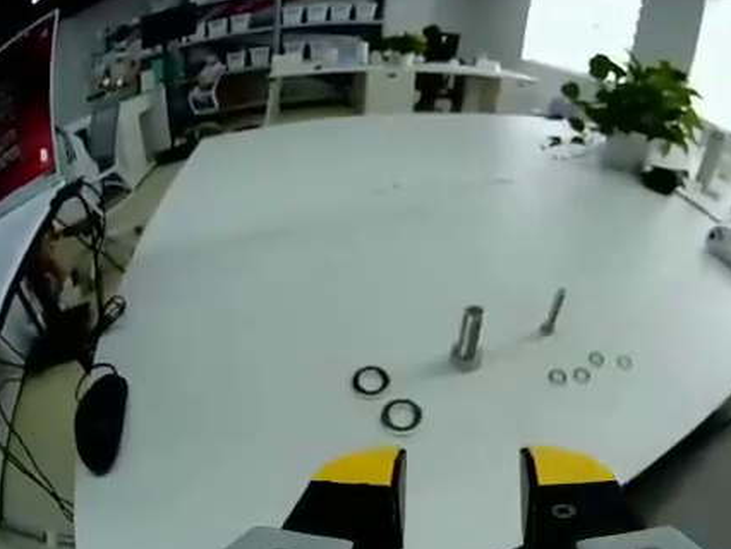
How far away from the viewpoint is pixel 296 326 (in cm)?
39.2

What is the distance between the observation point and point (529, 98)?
326.5 centimetres

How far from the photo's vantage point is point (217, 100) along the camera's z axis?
12.546ft

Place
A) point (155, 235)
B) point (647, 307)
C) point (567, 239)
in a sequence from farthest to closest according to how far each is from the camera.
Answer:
1. point (155, 235)
2. point (567, 239)
3. point (647, 307)

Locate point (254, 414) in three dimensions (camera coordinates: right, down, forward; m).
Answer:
(-0.107, 0.124, 0.307)

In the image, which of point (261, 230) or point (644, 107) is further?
point (644, 107)

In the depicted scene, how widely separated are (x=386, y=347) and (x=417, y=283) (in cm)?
10.8

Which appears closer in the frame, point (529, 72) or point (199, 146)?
point (199, 146)

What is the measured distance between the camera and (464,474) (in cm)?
24.9

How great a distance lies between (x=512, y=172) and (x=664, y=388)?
58.3 centimetres

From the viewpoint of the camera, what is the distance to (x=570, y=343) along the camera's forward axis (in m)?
0.34

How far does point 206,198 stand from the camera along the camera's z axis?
67.4 centimetres

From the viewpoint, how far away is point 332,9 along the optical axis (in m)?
4.04

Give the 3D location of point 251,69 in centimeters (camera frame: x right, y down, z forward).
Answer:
(-170.9, -271.3, 422.5)

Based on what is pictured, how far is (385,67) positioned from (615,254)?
9.045 ft

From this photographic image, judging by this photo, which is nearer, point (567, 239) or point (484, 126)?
point (567, 239)

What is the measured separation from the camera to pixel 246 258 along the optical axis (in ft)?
1.64

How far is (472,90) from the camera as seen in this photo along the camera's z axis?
3314 mm

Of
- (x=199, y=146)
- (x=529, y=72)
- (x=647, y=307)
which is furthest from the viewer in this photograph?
(x=529, y=72)

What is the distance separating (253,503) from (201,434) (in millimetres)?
84

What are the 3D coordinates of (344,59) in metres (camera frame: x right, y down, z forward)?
(-0.298, -1.897, 2.852)

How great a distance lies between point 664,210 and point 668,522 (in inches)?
29.12

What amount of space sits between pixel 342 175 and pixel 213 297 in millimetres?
387
